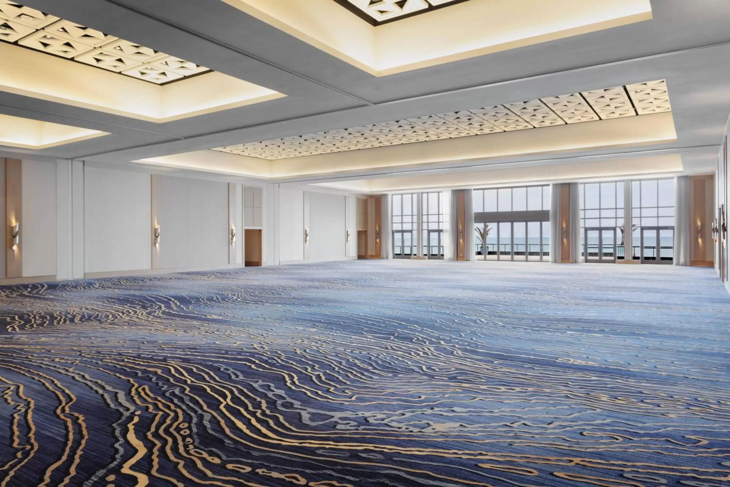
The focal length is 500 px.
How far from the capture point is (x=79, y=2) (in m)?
5.90

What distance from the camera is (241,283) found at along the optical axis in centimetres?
1505

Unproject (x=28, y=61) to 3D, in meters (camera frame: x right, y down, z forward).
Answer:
(-6.48, -3.51, 9.70)

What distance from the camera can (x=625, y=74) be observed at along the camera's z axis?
8.45 metres

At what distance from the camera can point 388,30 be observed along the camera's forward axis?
8.80m

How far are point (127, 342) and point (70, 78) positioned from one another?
269 inches

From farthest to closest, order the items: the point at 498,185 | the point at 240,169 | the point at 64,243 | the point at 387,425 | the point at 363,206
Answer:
1. the point at 363,206
2. the point at 498,185
3. the point at 240,169
4. the point at 64,243
5. the point at 387,425

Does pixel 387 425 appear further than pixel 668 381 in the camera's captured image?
No

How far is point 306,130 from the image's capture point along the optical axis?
43.8ft

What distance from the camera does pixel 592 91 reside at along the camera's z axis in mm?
11219

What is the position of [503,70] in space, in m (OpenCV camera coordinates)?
(2.29, -2.86, 8.31)

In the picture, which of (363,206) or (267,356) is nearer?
(267,356)

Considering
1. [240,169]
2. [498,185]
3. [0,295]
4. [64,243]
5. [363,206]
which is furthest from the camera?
[363,206]

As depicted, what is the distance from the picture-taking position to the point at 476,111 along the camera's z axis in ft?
46.7

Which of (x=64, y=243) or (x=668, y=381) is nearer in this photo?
(x=668, y=381)

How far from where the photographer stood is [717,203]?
686 inches

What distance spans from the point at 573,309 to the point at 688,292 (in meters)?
4.87

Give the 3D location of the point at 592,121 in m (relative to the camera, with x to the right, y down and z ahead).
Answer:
(7.14, -3.82, 15.77)

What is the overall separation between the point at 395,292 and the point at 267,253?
13963mm

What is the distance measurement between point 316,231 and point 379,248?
5.58 meters

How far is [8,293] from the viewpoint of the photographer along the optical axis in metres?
12.7

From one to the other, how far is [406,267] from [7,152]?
50.1ft

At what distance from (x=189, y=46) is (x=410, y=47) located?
11.8ft
